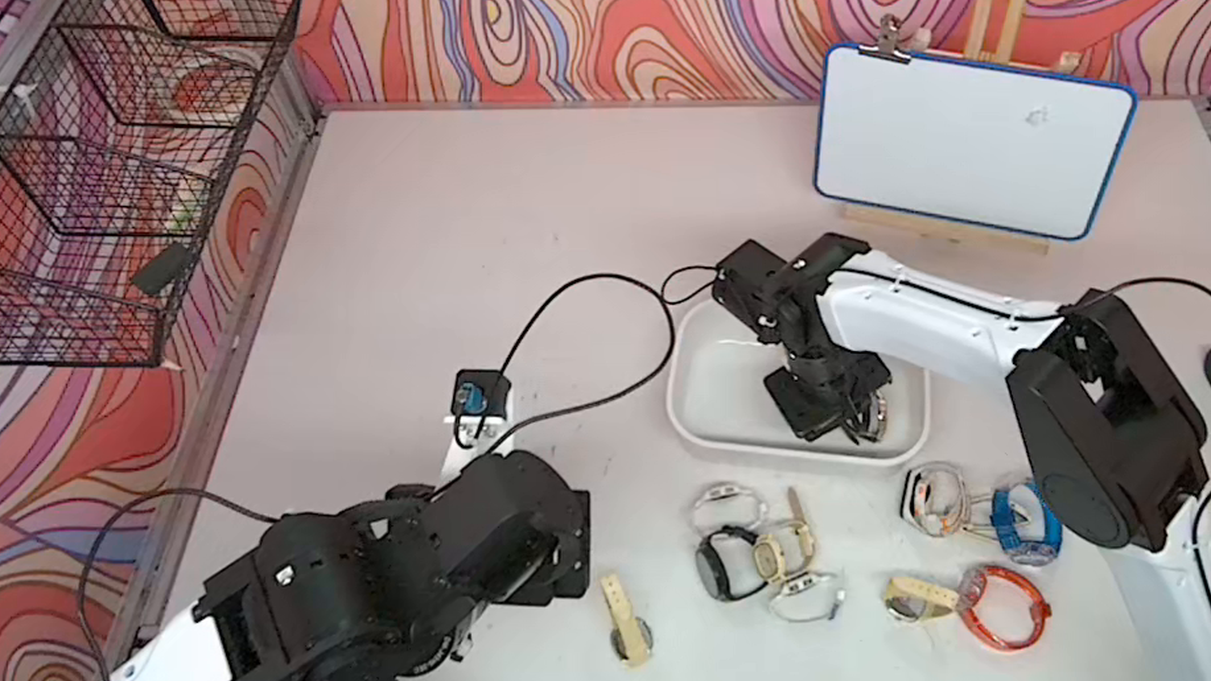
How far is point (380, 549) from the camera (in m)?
0.515
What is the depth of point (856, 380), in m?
0.855
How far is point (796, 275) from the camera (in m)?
0.736
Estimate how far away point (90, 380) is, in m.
0.865
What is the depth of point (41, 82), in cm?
74.6
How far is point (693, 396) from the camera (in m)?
0.975
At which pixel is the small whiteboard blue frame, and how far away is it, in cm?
(874, 119), 101.0 cm
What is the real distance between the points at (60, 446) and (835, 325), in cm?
67.1
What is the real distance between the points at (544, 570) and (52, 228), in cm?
51.5
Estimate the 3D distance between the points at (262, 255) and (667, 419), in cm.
57.3
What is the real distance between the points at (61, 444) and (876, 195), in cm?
81.2
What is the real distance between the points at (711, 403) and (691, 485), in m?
0.082
